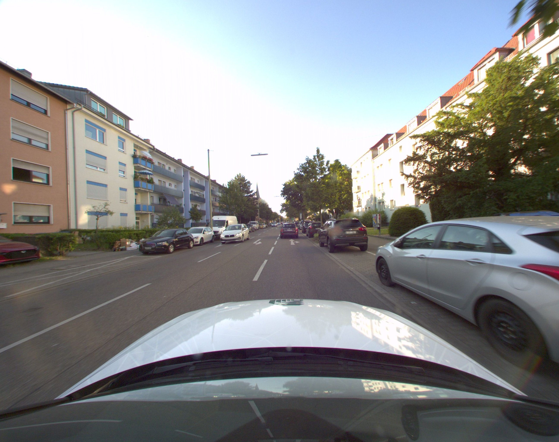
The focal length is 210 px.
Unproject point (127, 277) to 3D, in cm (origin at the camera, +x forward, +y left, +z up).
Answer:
(641, 477, -174)

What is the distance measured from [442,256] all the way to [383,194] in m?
30.5

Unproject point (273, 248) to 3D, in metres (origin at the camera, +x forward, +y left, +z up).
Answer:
(12.01, 0.56, -1.64)

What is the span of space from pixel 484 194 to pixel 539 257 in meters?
9.42

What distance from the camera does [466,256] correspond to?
266 centimetres

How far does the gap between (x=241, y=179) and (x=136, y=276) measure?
5450 cm

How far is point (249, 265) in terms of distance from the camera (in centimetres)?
739

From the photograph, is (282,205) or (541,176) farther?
(282,205)

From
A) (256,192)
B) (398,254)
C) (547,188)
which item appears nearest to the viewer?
(398,254)

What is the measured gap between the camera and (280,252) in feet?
34.5

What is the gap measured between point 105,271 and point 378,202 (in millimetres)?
32721

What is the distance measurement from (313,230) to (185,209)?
29793 millimetres

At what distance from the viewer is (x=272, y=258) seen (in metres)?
8.61

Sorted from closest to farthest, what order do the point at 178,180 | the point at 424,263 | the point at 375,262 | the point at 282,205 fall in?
the point at 424,263, the point at 375,262, the point at 178,180, the point at 282,205

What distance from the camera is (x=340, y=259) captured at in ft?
26.6

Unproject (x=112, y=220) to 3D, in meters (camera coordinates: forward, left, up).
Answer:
(22.21, 18.16, -0.05)

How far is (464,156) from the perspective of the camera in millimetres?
8576

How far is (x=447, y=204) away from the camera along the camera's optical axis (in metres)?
9.43

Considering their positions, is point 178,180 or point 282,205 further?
point 282,205

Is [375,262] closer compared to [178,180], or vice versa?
[375,262]

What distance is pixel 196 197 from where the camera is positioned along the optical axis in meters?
43.4

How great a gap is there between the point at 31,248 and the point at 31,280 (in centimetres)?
428

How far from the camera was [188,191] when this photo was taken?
40.2 meters
